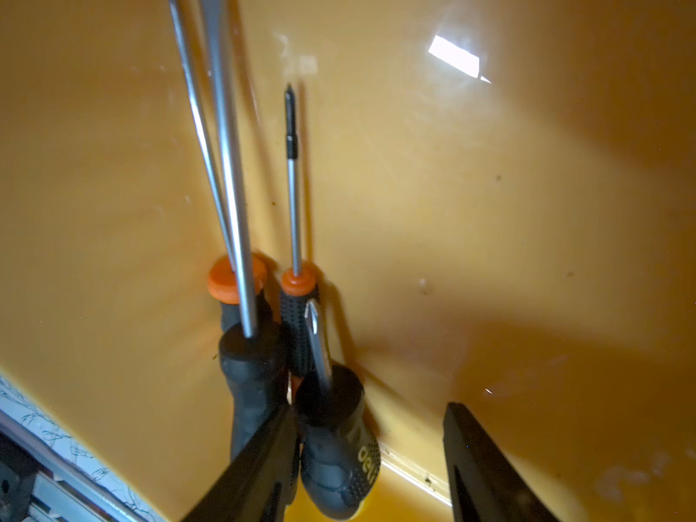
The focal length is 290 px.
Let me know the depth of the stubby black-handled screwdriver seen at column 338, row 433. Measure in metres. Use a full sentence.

Seen from the camera, the stubby black-handled screwdriver seen at column 338, row 433 lies at a depth of 0.100 metres.

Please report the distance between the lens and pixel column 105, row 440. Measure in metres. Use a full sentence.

From the lens, pixel column 105, row 440 is about 0.096 metres away.

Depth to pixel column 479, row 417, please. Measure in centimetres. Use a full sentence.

From the viewpoint of this photo, pixel column 479, row 417 is 10.0 centimetres away.

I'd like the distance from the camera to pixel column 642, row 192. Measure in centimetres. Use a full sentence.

The distance from the camera to pixel column 642, row 192 is 5.7 centimetres.

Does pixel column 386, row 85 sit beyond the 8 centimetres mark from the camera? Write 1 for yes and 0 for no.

0

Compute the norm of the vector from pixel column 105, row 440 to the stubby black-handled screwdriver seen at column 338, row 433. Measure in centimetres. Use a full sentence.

The distance of pixel column 105, row 440 from the stubby black-handled screwdriver seen at column 338, row 433 is about 7.1 centimetres.

